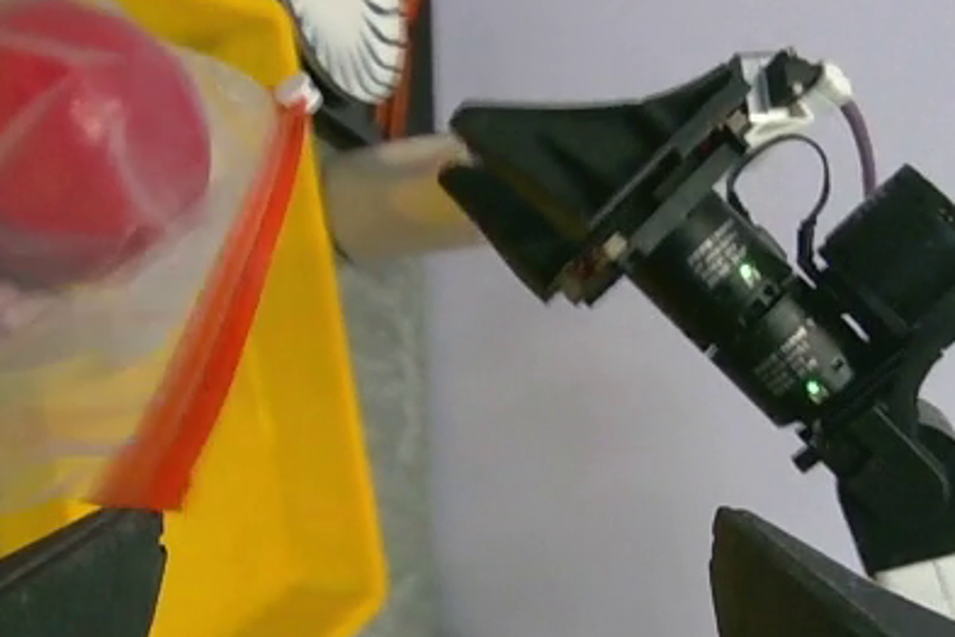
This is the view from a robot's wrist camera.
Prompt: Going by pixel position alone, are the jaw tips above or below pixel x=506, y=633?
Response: Above

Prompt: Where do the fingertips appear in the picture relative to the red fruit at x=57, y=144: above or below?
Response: Below

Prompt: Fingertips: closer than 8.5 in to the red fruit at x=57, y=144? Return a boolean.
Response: True

